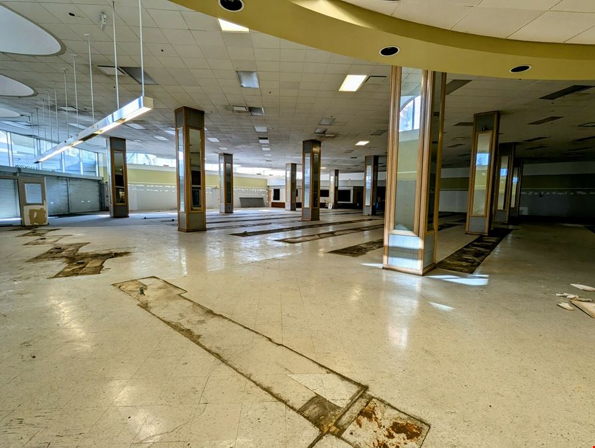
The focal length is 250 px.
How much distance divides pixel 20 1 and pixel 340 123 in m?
8.94

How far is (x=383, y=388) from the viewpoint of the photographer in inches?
69.0

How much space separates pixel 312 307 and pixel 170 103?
8620 mm

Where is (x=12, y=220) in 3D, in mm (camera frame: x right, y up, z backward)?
(-13110, 153, -11492)

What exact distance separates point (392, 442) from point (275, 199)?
29977 millimetres

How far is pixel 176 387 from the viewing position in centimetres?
172

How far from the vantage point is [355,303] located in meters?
3.20

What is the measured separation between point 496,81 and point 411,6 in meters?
5.37

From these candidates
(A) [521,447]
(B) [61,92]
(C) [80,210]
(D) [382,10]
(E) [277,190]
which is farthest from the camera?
(E) [277,190]

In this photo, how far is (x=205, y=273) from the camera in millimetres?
4293

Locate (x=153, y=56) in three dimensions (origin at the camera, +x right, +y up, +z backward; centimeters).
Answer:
(-318, 370, -551)

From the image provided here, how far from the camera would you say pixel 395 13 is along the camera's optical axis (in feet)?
8.64

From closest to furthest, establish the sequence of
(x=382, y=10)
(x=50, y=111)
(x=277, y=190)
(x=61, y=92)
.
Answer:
(x=382, y=10)
(x=61, y=92)
(x=50, y=111)
(x=277, y=190)

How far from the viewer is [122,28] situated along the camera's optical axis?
4.61m

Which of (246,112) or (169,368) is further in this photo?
(246,112)

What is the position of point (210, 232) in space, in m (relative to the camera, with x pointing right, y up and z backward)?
(-3.20, -0.32, -9.15)

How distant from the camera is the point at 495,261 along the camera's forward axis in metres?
5.48

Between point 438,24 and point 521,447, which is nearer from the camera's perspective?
point 521,447

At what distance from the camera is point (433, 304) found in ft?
10.6

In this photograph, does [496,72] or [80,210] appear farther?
[80,210]

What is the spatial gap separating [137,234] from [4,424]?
25.6 ft

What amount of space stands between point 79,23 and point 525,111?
12363 millimetres

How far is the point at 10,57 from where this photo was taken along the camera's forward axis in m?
5.58
